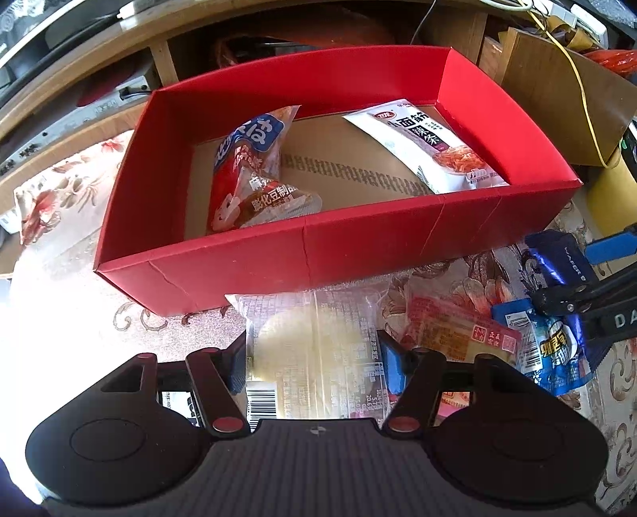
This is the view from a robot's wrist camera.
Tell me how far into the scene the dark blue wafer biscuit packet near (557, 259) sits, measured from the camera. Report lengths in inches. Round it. 6 in
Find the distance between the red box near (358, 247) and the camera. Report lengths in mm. 140 mm
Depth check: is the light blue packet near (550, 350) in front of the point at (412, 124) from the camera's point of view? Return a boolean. true
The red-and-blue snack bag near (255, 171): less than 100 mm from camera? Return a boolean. false
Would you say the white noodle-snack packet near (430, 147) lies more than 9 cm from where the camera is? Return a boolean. true
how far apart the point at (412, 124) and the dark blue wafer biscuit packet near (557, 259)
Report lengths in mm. 156 mm
